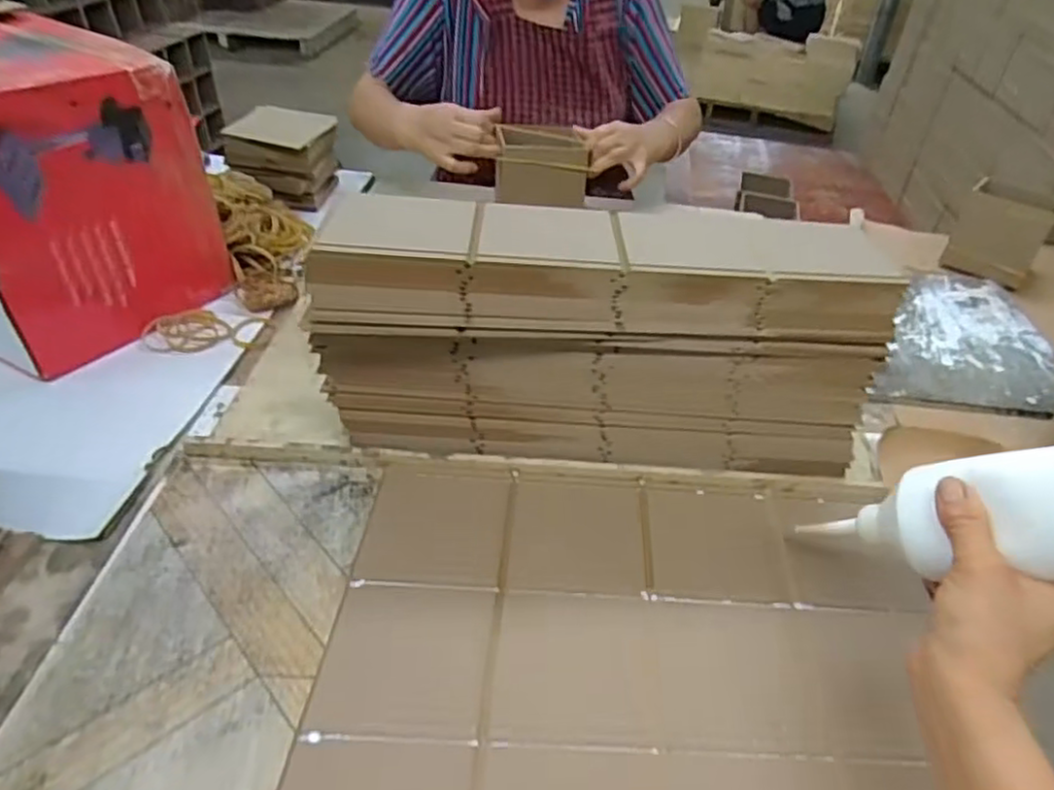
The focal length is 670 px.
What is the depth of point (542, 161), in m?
0.89
